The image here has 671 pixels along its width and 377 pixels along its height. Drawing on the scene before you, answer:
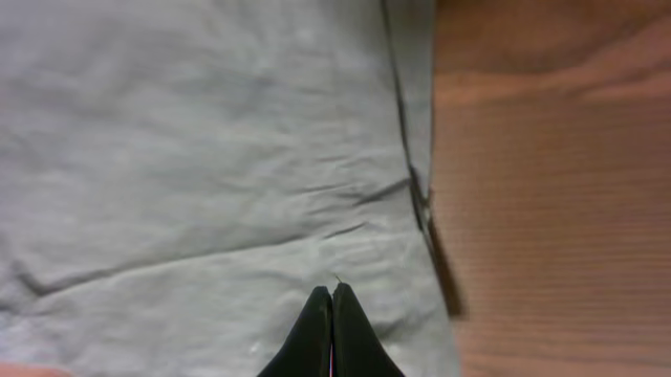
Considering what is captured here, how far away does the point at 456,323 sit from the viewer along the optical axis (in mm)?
212

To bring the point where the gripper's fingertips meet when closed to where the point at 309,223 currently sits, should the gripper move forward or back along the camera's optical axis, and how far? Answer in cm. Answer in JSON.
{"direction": "forward", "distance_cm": 10.7}

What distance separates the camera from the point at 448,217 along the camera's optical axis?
189mm

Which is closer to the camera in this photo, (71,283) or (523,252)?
(523,252)

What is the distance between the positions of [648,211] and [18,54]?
35.1 cm

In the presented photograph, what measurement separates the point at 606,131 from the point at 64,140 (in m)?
0.30

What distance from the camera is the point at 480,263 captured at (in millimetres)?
196

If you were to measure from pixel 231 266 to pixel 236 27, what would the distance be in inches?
5.59

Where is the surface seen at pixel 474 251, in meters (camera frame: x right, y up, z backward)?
(0.081, -0.037, -0.194)

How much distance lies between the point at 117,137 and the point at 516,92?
0.22 m

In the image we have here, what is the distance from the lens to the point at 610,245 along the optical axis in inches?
7.19

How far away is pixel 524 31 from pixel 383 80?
0.220ft

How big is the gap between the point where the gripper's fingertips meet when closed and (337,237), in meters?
0.11

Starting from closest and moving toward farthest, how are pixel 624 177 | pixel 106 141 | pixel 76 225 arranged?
pixel 624 177 → pixel 106 141 → pixel 76 225

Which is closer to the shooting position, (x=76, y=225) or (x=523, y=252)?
(x=523, y=252)

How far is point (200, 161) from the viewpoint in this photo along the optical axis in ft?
0.65

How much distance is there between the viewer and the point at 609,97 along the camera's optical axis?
159 mm

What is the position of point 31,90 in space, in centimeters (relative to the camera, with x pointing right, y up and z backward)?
(-17.5, 5.6, -19.6)

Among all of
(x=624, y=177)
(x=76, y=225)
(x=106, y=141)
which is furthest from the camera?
(x=76, y=225)

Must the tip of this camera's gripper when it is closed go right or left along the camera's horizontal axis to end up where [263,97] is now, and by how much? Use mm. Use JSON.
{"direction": "left", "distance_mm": 36}

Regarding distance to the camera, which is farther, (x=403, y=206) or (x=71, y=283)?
(x=71, y=283)

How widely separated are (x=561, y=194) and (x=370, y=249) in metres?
0.11

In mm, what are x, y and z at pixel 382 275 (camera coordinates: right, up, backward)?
(30, -54, -208)

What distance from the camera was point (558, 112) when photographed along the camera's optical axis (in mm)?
164

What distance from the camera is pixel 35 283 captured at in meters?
0.25

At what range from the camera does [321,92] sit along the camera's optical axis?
0.18 meters

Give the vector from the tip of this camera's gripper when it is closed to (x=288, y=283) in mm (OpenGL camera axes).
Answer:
(-28, -27, -124)
